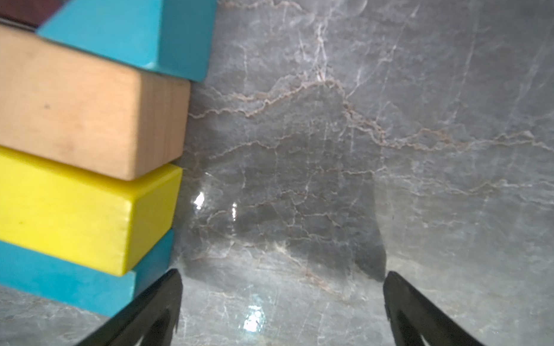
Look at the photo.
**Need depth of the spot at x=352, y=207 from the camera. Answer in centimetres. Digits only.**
9.1

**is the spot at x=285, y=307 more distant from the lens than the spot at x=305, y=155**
Yes.

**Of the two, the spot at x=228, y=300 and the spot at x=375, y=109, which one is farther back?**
spot at x=228, y=300

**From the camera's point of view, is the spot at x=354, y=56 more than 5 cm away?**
Yes.

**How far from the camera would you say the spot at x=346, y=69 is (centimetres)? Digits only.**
7.5

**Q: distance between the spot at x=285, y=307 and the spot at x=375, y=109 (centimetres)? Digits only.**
10.1

